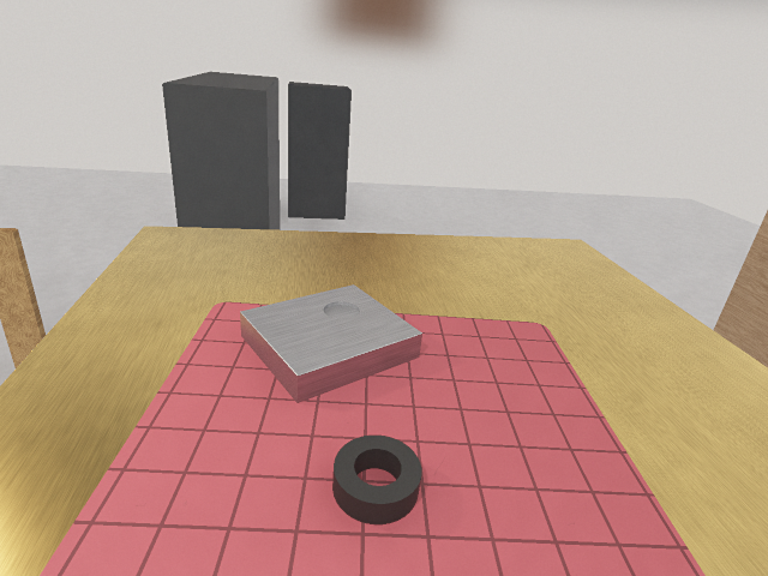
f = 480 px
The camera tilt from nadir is 64°.
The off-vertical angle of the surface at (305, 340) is 90°.
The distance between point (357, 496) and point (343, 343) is 15.9 cm.
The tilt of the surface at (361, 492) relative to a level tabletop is 1°.
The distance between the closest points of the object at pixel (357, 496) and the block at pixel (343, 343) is 7.5 cm.
